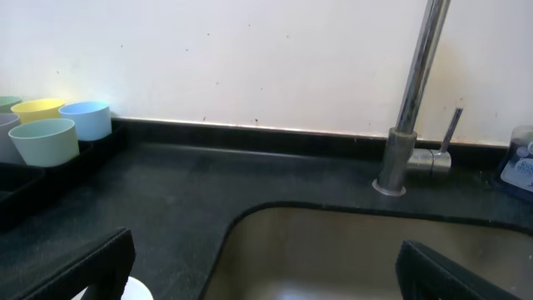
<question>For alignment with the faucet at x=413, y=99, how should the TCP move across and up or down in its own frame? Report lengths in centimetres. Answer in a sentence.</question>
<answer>Move the gripper 18.1 cm to the right and 2.6 cm down.</answer>
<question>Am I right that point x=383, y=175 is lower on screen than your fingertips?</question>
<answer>No.</answer>
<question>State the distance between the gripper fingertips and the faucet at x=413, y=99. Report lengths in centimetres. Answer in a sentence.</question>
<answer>I estimate 32.2 cm.</answer>
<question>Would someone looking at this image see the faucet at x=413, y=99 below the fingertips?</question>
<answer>No.</answer>
